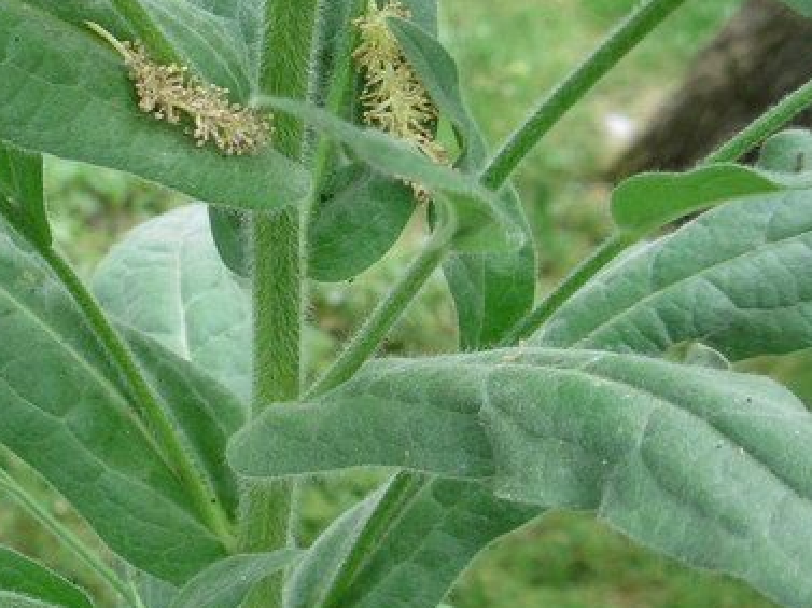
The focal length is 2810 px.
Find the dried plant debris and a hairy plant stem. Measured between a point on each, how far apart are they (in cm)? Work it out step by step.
Dried plant debris: at (395, 87), depth ≈ 28.0 cm
Hairy plant stem: at (285, 231), depth ≈ 28.3 cm
Difference in the image plane ≈ 1.8 cm
Depth difference = 28.3 - 28.0 = 0.3 cm
Total distance = √(difference in the image plane² + depth difference²) = √(1.8² + 0.3²) = 1.8 cm
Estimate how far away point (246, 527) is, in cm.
29.6
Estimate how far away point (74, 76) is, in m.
0.254
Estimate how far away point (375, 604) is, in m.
0.292
